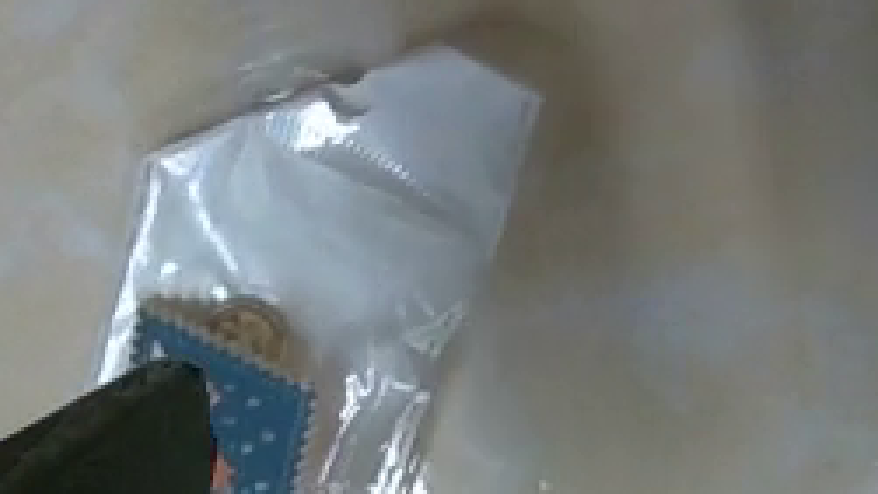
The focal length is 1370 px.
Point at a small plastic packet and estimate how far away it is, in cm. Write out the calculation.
Position in the image: (313, 239)
Endpoints: (125, 276), (435, 386)
Size in the image = sqrt((435 - 125)**2 + (386 - 276)**2) = 329 px
Actual size ~ 4.5 cm
Depth = focal length * actual size / size in the image = 1370 * 4.5 / 329 = 18.7 cm
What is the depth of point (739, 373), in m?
0.173
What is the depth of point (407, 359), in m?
0.180
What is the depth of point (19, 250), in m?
0.189
